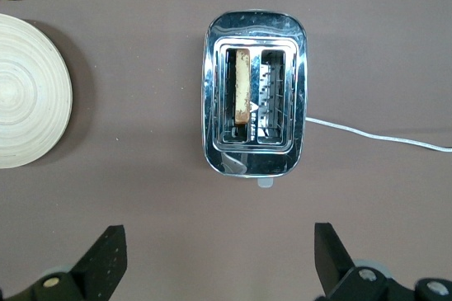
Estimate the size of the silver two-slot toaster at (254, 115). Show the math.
Real span ≈ 24.7 cm
Edge pixels: (254, 11), (254, 177)
Span in the image = 177 - 11 = 166 px
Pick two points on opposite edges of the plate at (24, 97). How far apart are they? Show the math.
Real span ≈ 27.8 cm
Edge pixels: (24, 21), (24, 164)
Span in the image = 164 - 21 = 143 px
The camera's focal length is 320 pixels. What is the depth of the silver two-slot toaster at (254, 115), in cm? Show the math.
Distance from the camera = focal length × real span / span in the image = 320 × 24.7 / 166 = 47.6 cm
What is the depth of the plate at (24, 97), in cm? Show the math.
Distance from the camera = focal length × real span / span in the image = 320 × 27.8 / 143 = 62.2 cm
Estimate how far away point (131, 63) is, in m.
0.647
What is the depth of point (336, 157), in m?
0.662
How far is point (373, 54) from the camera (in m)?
0.641
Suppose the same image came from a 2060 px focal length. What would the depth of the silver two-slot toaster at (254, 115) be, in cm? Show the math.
Distance from the camera = focal length × real span / span in the image = 2060 × 24.7 / 166 = 306.5 cm
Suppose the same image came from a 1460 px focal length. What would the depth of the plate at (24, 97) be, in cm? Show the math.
Distance from the camera = focal length × real span / span in the image = 1460 × 27.8 / 143 = 283.8 cm
